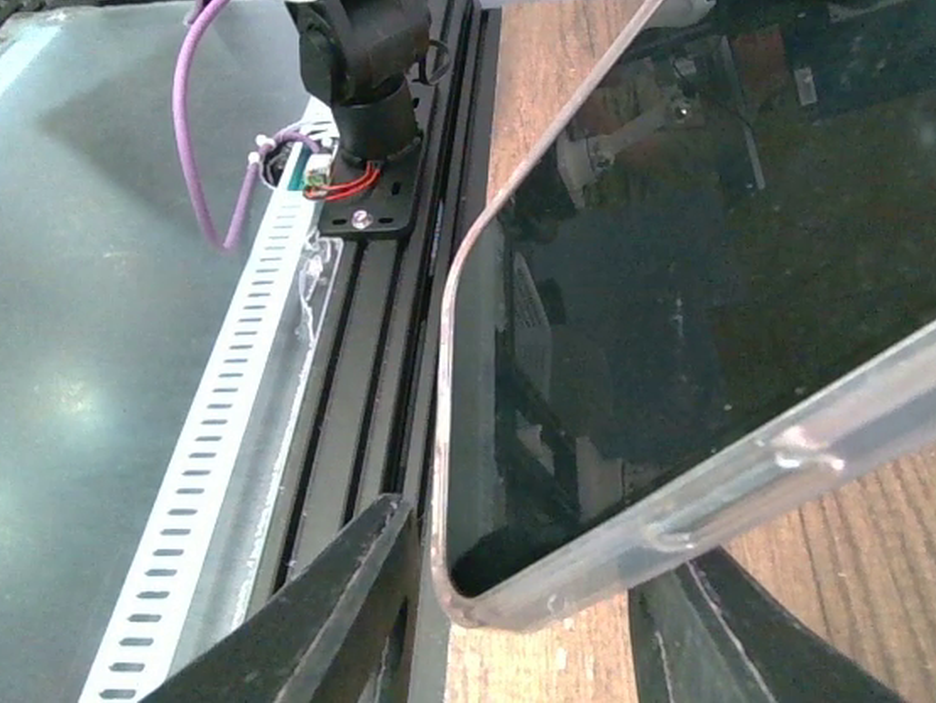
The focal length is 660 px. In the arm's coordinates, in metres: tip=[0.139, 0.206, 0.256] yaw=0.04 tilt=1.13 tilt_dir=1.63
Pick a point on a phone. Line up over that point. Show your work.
Phone: pixel (764, 267)
Where the gripper would land: (523, 535)
Error right in the picture ≈ 0.024 m
Error up in the picture ≈ 0.007 m
Picture right, in the arm's axes = (cos(yaw), sin(yaw)) = (cos(0.04), sin(0.04)) = (0.999, 0.040)
Picture up, in the arm's axes = (-sin(yaw), cos(yaw)) = (-0.040, 0.999)
Move = error right * picture right + error up * picture up = 0.024 * (0.999, 0.040) + 0.007 * (-0.040, 0.999) = (0.024, 0.008) m
Goal = tip + move = (0.139, 0.206) + (0.024, 0.008) = (0.163, 0.214) m
Length of the move = sqrt(0.024^2 + 0.008^2) = 0.025 m
Lined up before the move (within 0.02 m)? 0.025 >= 0.02, so no
